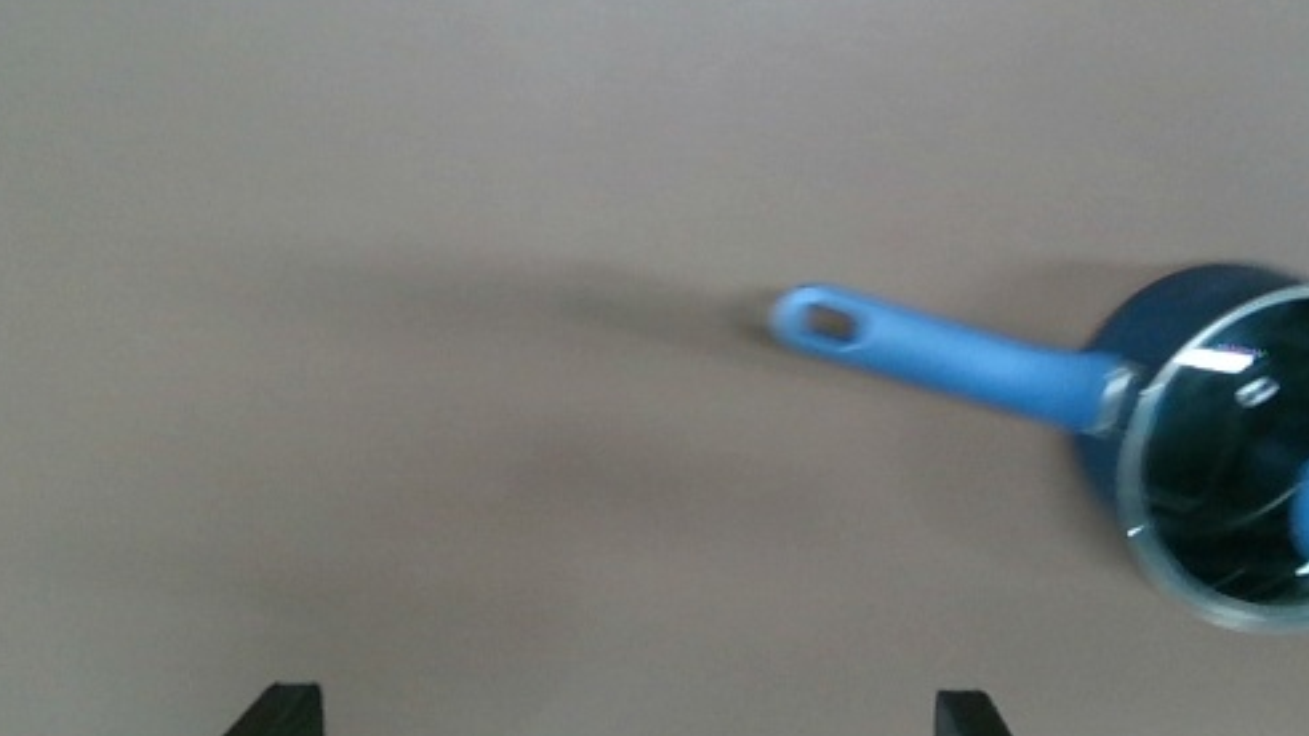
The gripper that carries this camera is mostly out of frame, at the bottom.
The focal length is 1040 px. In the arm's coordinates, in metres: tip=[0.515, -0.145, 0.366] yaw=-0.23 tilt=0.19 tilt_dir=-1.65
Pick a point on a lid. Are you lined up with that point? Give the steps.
Lid: at (1305, 446)
Going straight down, the gripper lands at: (656, 244)
Error right in the image ≈ 0.295 m
Error up in the image ≈ -0.085 m
Image right, in the arm's axes = (cos(yaw), sin(yaw)) = (cos(-0.23), sin(-0.23)) = (0.974, -0.228)
Image up, in the arm's axes = (-sin(yaw), cos(yaw)) = (0.228, 0.974)
Move = error right * image right + error up * image up = 0.295 * (0.974, -0.228) + (-0.085) * (0.228, 0.974) = (0.268, -0.150) m
Target = tip + move = (0.515, -0.145) + (0.268, -0.150) = (0.783, -0.295) m
Distance to move = sqrt(0.268^2 + (-0.150)^2) = 0.307 m
Lined up (within 0.02 m)? 0.307 >= 0.02, so no
